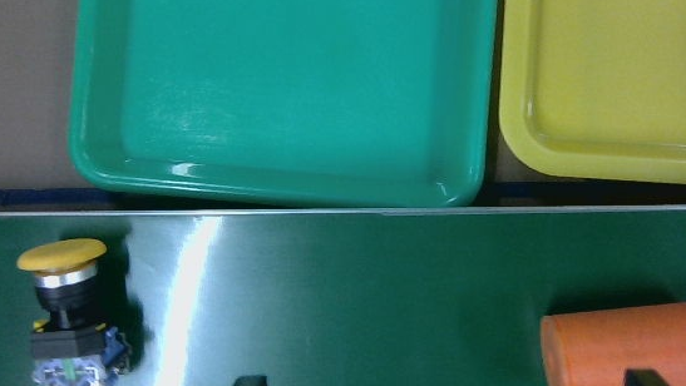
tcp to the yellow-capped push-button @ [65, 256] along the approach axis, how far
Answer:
115 millimeters forward.
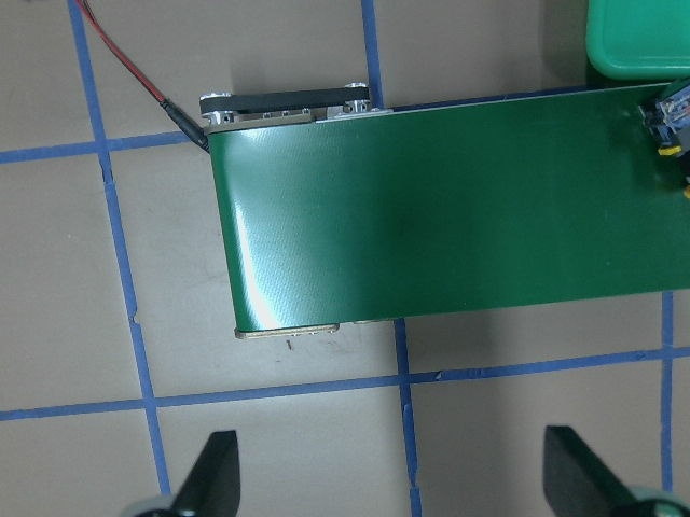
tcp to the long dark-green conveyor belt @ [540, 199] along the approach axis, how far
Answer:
212 millimeters forward.
